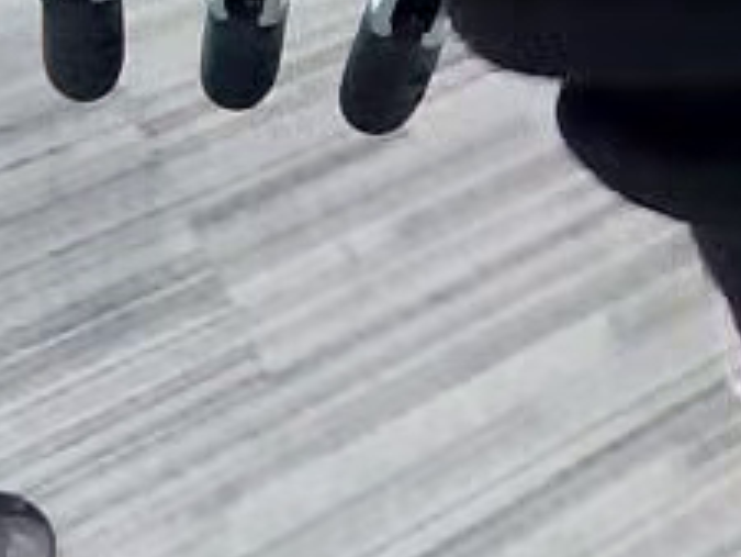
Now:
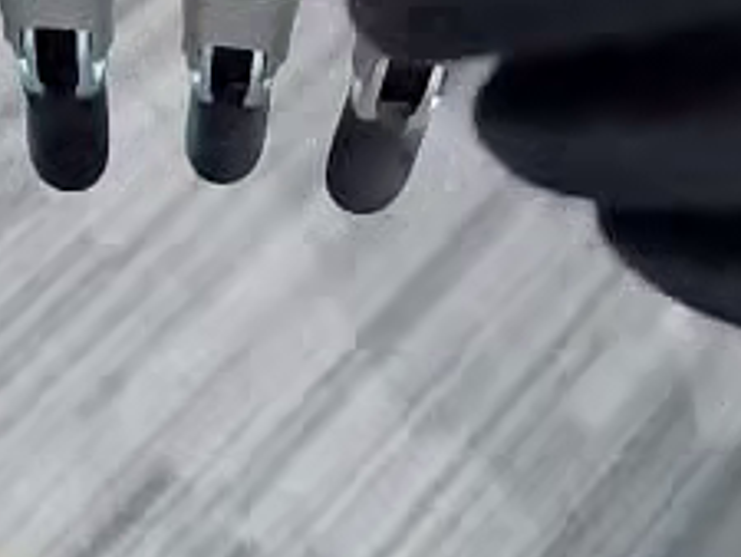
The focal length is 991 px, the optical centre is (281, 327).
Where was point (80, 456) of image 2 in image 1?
[181, 548]
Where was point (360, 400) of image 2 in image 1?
out of view
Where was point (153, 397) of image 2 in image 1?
[264, 515]
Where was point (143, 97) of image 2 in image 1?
[341, 238]
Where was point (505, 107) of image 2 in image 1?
on the gripper
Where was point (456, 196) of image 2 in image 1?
[597, 420]
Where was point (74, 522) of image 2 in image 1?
out of view
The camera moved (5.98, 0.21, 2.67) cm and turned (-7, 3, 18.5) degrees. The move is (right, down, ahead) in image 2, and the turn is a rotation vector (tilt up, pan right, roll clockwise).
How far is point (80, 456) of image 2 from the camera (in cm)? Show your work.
Same point in image 1: (181, 548)
Lens distortion: small
Without the rotation = (181, 548) rotated by (7, -3, -18.5) degrees = (187, 454)
Parallax in x = 187 − 80 = 107 px
Pixels from centre = 187 − 281 = -94 px
Depth = (focal length × move right − pixels from centre × move ahead) ÷ parallax = (991 × 5.98 − (-94) × 2.67) ÷ 107 = (5926.18 − (-250.98)) ÷ 107 = 6177.16 ÷ 107 = 57.7 cm
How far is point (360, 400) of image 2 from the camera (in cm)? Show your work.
Same point in image 1: out of view, so can't triangulate
Depth ≈ 62.0 cm
